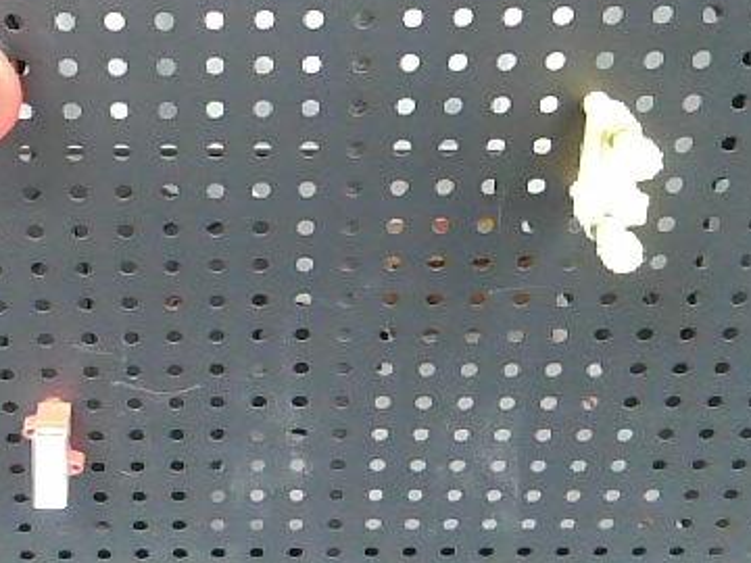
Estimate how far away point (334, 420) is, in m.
0.400
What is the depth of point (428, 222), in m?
0.360
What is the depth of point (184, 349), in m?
0.384
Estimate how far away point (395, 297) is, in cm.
37.2
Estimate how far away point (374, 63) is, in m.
0.333
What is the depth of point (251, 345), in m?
0.383
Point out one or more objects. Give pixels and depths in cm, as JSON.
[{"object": "black perforated pegboard panel", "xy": [63, 132], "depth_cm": 34.2}, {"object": "yellow-white contact block", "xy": [618, 157], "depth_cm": 30.9}, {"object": "red-white contact block", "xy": [55, 459], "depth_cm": 38.3}]
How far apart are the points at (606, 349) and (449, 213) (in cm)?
8.9
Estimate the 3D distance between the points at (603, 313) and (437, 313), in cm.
6.2
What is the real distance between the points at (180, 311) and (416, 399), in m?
0.099
